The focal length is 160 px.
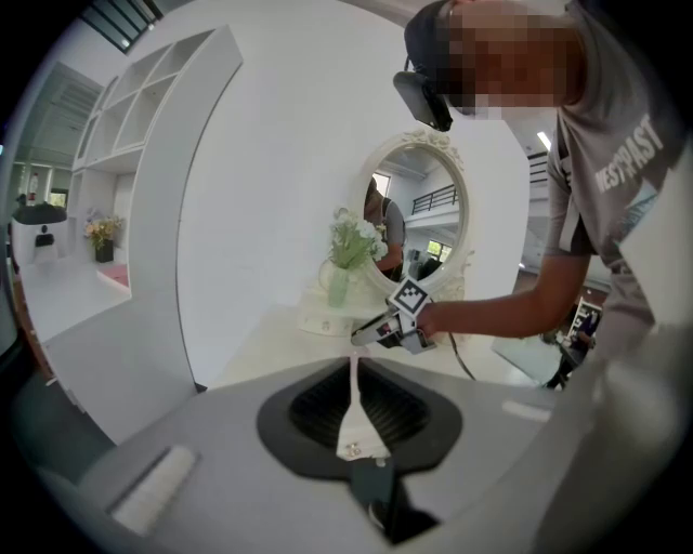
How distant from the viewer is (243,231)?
52.5 cm

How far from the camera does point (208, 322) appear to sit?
565mm

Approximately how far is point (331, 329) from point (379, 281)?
0.235 metres

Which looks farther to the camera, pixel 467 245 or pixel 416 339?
pixel 467 245

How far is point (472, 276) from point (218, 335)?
3.931ft

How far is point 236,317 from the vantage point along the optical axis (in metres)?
0.579

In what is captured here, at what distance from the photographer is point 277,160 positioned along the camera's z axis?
0.487 m

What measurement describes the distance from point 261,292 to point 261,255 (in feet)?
0.461

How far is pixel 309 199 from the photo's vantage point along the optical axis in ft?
1.732

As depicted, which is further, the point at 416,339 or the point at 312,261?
the point at 312,261

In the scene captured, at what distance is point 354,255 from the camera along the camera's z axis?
1.598 feet

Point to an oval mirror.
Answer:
(422, 216)

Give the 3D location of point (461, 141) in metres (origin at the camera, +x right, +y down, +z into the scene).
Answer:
(0.530, -0.640, 0.549)

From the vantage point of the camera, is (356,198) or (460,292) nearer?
(356,198)

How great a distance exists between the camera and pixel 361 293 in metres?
0.582

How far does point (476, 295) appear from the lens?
2.351 feet

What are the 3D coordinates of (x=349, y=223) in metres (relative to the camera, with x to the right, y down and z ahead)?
(-0.002, -0.166, 0.500)

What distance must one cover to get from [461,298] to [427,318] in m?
0.516
